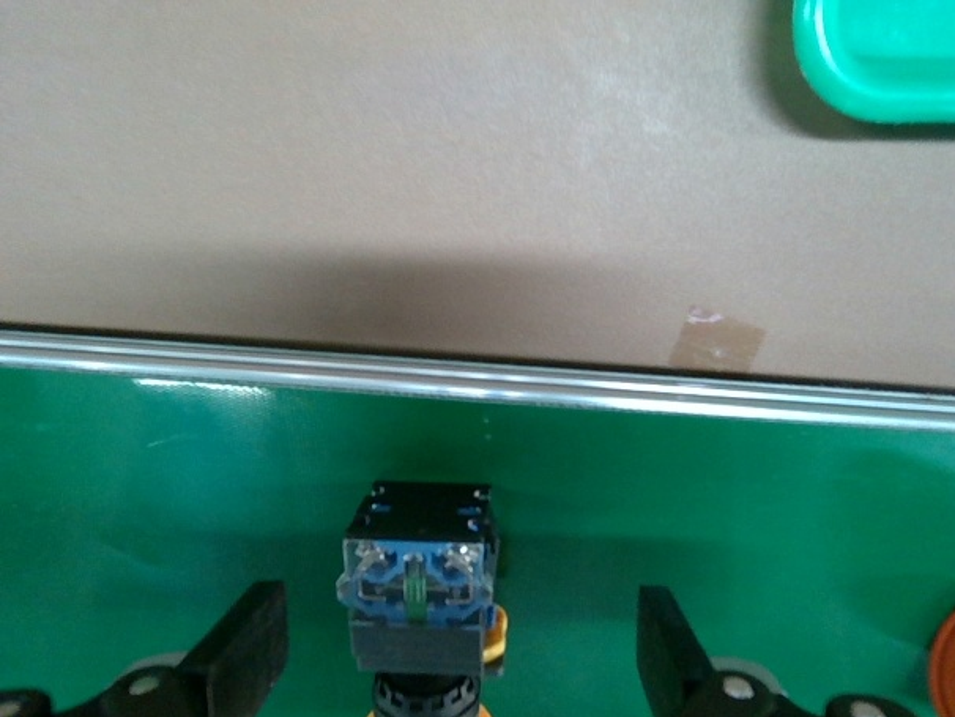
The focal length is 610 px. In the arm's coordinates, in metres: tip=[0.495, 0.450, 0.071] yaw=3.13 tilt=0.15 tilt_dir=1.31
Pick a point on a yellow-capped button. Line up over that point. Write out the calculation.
Yellow-capped button: at (418, 605)
Where the gripper would land: (468, 602)
Offset right in the picture ≈ -0.011 m
Offset up in the picture ≈ 0.006 m
Picture right, in the arm's axes = (cos(yaw), sin(yaw)) = (cos(3.13), sin(3.13)) = (-1.000, 0.012)
Picture up, in the arm's axes = (-sin(yaw), cos(yaw)) = (-0.012, -1.000)
Move = offset right · picture right + offset up · picture up = -0.011 · (-1.000, 0.012) + 0.006 · (-0.012, -1.000) = (0.011, -0.006) m
New position = tip + move = (0.495, 0.450) + (0.011, -0.006) = (0.506, 0.444) m
Length of the move = √(0.011² + (-0.006)²) = 0.013 m
Lined up to begin with (within 0.02 m)? 0.013 < 0.02, so yes
